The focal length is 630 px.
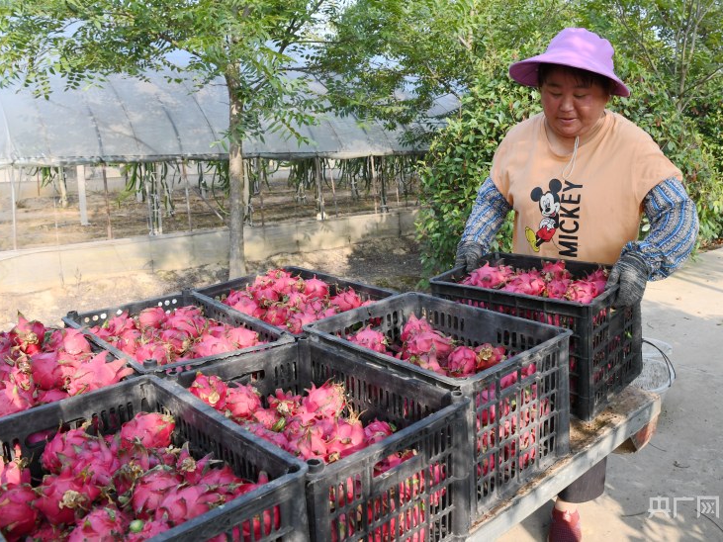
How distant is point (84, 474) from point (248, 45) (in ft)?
15.5

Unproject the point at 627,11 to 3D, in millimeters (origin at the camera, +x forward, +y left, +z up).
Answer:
(8742, -3666, 3579)

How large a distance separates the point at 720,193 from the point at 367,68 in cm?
518

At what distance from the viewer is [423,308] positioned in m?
2.45

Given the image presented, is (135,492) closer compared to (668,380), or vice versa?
(135,492)

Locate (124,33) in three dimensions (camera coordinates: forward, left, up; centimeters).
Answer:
(658, 250, 250)

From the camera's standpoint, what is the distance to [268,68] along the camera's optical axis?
209 inches

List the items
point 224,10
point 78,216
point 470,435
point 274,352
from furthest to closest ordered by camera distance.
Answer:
point 78,216 > point 224,10 > point 274,352 > point 470,435

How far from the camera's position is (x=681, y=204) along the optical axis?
2.37 metres

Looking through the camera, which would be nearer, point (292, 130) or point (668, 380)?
point (668, 380)

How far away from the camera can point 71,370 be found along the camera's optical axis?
1.90m

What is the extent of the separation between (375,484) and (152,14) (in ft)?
19.5

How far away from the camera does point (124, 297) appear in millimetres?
9411

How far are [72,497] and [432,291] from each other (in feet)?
5.10

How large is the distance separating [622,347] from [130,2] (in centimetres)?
556

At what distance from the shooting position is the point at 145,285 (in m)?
9.92

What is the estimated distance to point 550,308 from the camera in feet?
7.07

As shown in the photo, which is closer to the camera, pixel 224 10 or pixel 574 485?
pixel 574 485

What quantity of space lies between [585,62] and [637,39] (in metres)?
7.78

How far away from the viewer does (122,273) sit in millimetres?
10466

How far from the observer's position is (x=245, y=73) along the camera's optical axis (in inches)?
255

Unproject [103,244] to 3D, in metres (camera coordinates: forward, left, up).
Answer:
(10.29, 4.25, 0.43)

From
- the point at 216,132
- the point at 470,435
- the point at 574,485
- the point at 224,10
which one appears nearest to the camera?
the point at 470,435
